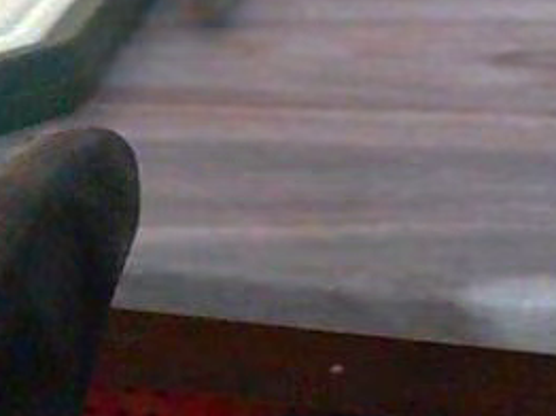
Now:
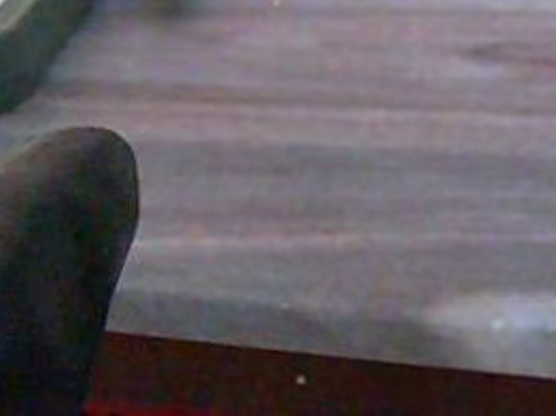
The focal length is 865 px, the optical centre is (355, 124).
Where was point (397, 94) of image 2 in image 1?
[429, 98]
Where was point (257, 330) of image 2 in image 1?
[305, 311]
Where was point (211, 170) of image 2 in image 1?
[257, 167]
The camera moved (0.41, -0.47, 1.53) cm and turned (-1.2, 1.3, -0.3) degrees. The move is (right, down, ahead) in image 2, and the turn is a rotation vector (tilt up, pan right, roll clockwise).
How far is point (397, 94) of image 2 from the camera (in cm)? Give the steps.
Same point in image 1: (429, 98)
Lens distortion: small
Without the rotation = (429, 98) rotated by (1.2, -1.3, 0.3) degrees = (410, 80)
Parallax in y = 80 - 94 = -14 px
Pixels from centre = 80 - 124 = -44 px
Depth = (focal length * move down - pixels from centre * move ahead) / parallax = (865 * (-0.47) - (-44) * 1.53) / (-14) = (-406.55 - (-67.32)) / (-14) = -339.23 / (-14) = 24.2 cm
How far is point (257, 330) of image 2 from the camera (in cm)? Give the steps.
Same point in image 1: (305, 311)
Lens distortion: small
Without the rotation = (305, 311) rotated by (1.2, -1.3, 0.3) degrees = (285, 292)
Parallax in y = 292 - 330 = -38 px
Pixels from centre = 292 - 124 = 168 px
Depth = (focal length * move down - pixels from centre * move ahead) / parallax = (865 * (-0.47) - 168 * 1.53) / (-38) = (-406.55 - 257.04) / (-38) = -663.59 / (-38) = 17.5 cm
